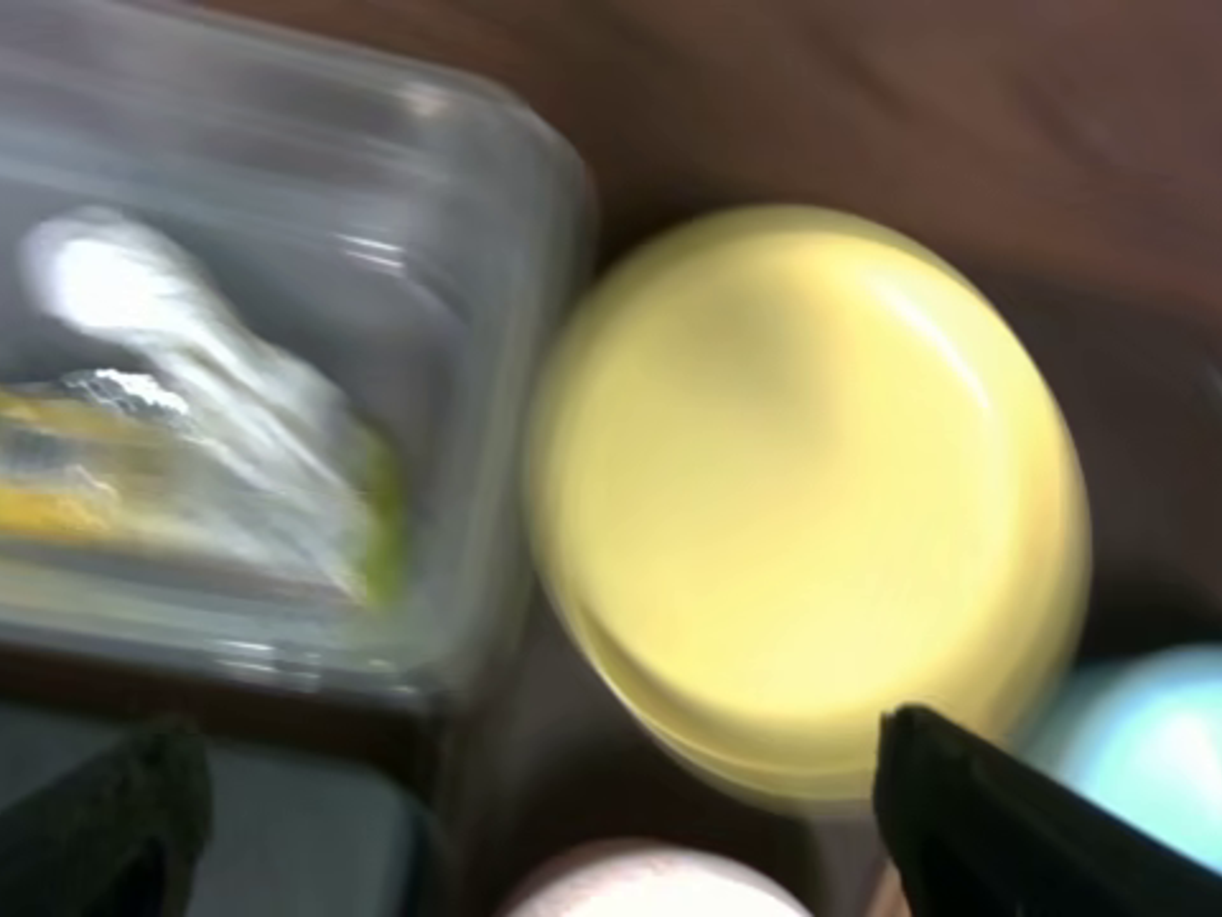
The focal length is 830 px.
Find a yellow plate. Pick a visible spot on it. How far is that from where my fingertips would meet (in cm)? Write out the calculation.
Where the fingertips would meet: at (527, 753), depth ≈ 9.5 cm
Yellow plate: at (810, 518), depth ≈ 28.7 cm
Ahead = object depth − fingertip depth = 28.7 − 9.5 = 19.2 cm
Right of the fingertips ≈ 9.6 cm
Down from the fingertips ≈ -1.4 cm
Straight-line distance = √(ahead² + right² + down²) = √(19.2² + 9.6² + (-1.4)²) = 21.5 cm
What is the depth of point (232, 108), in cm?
27.7
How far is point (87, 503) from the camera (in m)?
0.229
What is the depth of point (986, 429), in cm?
29.1
